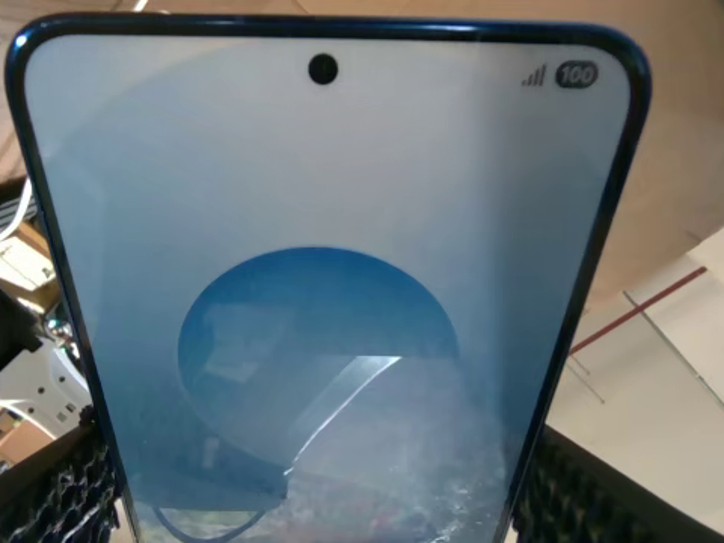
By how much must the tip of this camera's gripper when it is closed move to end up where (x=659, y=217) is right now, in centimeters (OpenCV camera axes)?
(49.1, -12.1, 74.2)

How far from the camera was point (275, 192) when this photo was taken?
0.07 m

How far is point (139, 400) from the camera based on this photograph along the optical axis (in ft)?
0.27

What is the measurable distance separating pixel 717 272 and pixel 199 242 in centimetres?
330.1

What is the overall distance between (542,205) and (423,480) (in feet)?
0.19

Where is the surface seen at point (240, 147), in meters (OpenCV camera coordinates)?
(-0.016, -0.016, 0.063)

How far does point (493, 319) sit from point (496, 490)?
3.9 centimetres

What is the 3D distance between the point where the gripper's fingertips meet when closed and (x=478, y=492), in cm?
3.3

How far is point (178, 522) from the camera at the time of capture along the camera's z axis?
0.09m

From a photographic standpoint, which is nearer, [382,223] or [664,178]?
[382,223]

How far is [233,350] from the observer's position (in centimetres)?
7.9

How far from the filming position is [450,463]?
0.09 m

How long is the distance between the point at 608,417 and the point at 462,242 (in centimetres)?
353.2

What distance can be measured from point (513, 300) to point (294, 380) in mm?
37

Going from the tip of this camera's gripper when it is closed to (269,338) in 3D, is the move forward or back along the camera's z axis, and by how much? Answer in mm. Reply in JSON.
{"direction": "back", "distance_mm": 17}

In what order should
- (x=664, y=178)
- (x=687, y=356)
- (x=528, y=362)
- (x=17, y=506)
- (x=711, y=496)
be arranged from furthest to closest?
(x=687, y=356), (x=711, y=496), (x=664, y=178), (x=528, y=362), (x=17, y=506)

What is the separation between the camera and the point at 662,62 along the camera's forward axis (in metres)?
0.76

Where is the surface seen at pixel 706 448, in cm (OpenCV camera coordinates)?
(162.9, 84.2, 245.9)

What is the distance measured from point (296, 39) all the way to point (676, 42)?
2.890 ft

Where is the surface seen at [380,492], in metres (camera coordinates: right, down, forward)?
(0.004, 0.043, 0.097)

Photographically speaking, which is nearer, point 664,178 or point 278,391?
point 278,391

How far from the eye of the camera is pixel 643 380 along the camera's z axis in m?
2.98

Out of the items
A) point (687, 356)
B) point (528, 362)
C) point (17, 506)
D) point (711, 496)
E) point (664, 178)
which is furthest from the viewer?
point (687, 356)

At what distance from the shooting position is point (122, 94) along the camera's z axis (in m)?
0.06

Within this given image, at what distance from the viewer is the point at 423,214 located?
6.9 centimetres

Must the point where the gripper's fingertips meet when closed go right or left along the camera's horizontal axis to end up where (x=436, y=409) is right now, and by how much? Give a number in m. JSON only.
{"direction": "right", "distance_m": 0.022}
